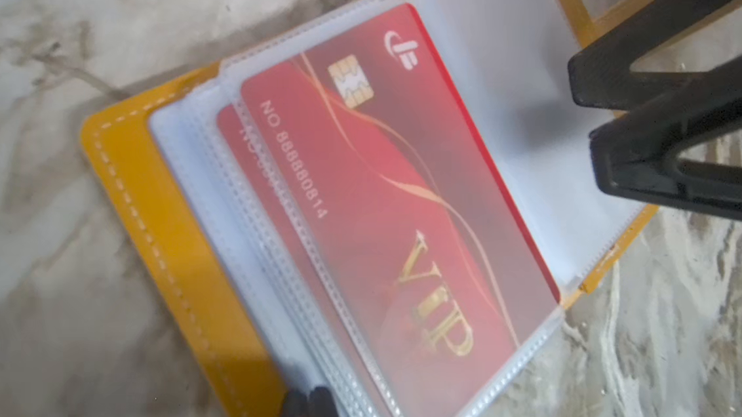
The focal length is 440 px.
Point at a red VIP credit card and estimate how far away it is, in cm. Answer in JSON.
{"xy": [439, 273], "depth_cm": 10.6}
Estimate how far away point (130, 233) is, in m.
0.09
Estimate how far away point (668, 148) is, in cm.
9.7
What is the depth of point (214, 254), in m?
0.09
